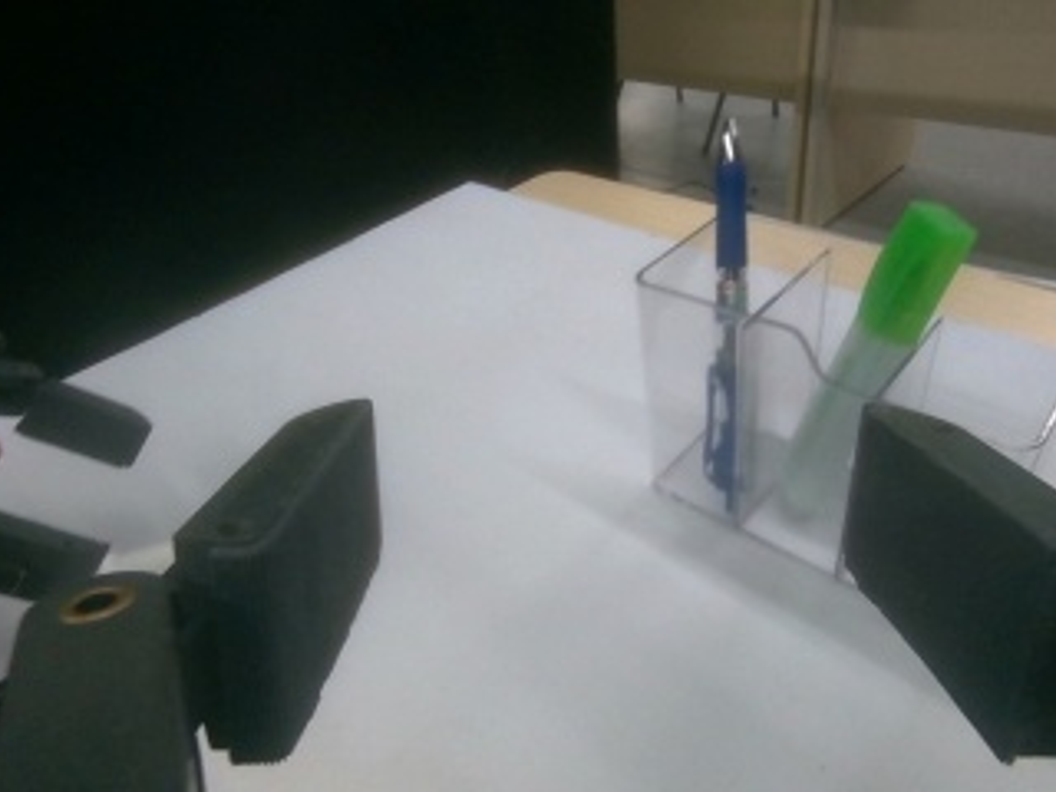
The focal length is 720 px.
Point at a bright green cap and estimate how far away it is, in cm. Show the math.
Position in the image: (928, 245)
Endpoints: (876, 335), (949, 210)
Size in the image = √((949 - 876)² + (335 - 210)²) = 145 px
True size ≈ 4.3 cm
Distance from the camera = focal length × true size / size in the image = 720 × 4.3 / 145 = 21.4 cm
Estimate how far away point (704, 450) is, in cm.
26.9
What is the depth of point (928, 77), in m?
1.450
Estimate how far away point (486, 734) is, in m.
0.230
